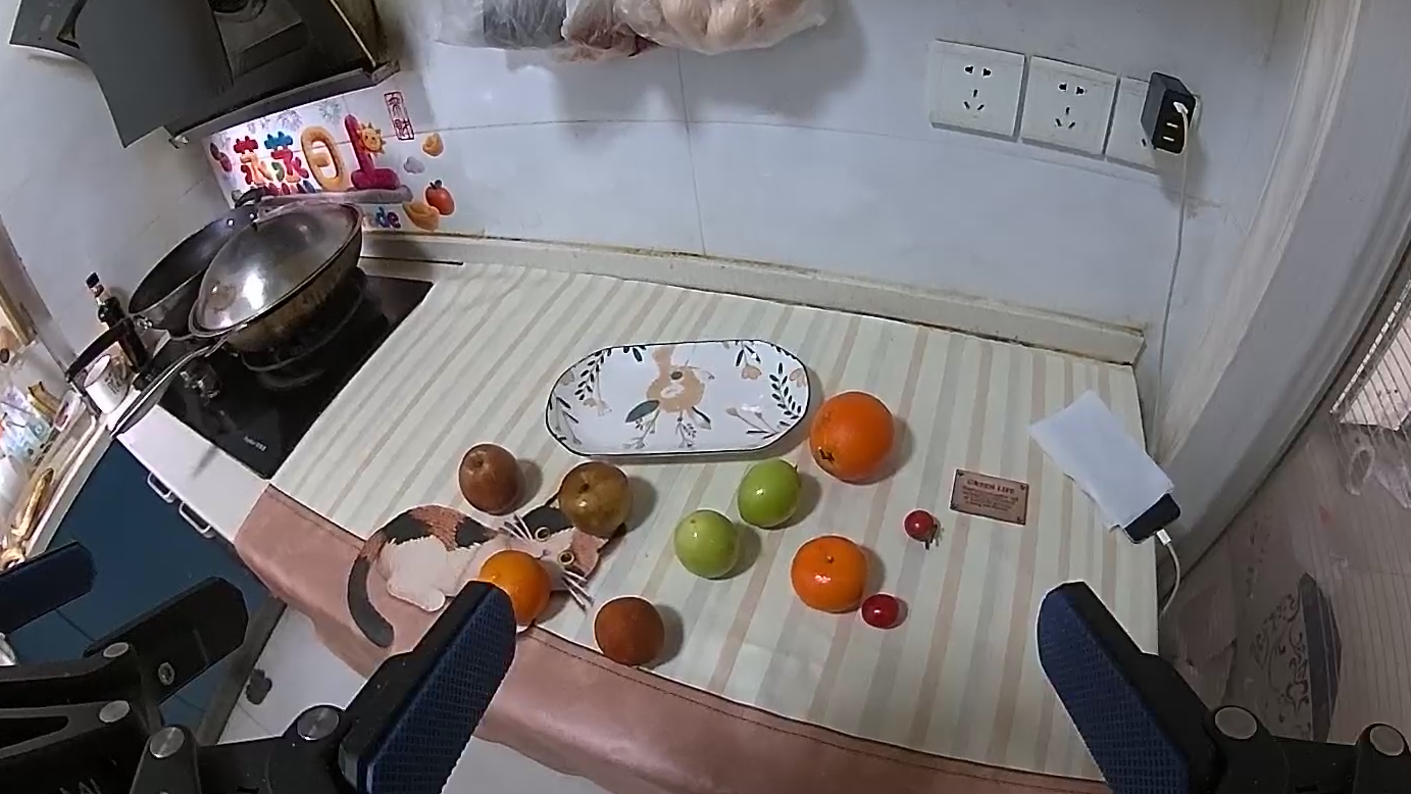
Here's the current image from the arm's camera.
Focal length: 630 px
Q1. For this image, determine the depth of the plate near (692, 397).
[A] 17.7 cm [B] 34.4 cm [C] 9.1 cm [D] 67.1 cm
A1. [D]

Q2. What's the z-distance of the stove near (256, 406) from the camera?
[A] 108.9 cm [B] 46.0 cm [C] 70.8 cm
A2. [C]

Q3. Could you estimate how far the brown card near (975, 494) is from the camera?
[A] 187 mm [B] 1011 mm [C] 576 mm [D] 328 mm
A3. [C]

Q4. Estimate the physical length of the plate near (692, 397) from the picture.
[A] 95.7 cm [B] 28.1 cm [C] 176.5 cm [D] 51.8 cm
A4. [B]

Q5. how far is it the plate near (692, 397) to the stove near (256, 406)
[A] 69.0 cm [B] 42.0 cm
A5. [A]

